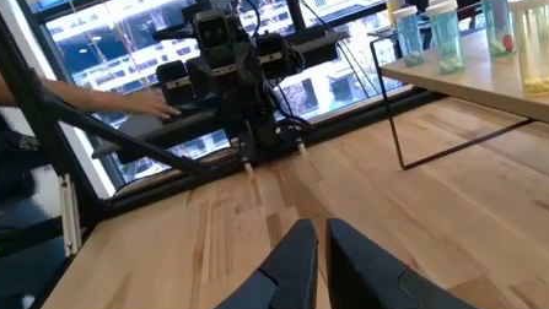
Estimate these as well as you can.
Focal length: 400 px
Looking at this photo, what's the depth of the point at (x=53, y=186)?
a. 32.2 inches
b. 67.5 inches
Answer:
a.
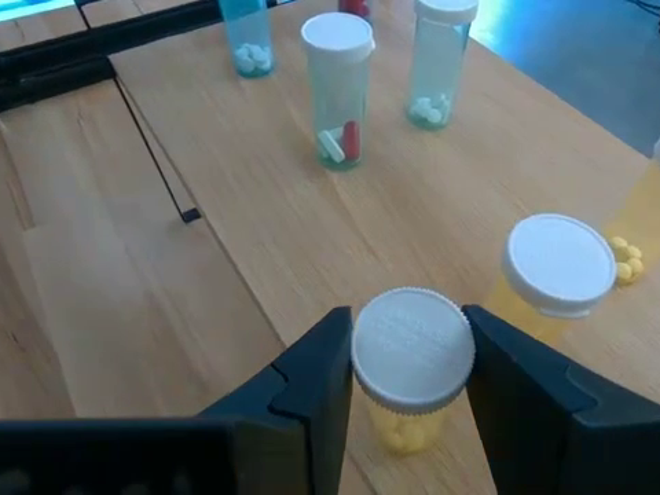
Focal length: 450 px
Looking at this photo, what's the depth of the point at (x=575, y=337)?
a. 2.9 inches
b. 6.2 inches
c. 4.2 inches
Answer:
b.
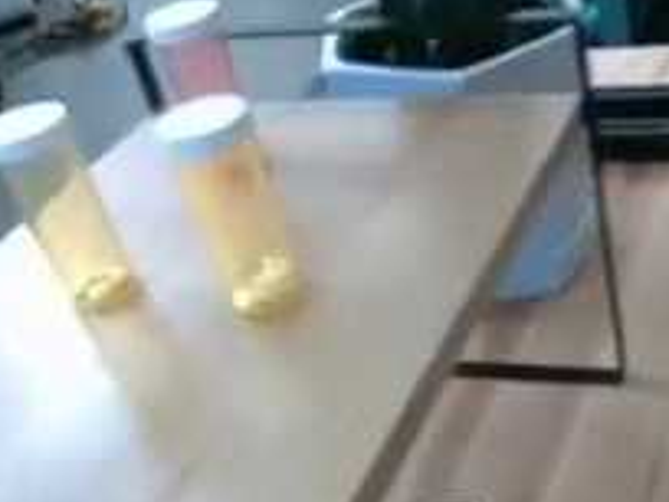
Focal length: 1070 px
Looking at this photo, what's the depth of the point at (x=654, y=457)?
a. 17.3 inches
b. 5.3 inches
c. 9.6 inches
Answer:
a.
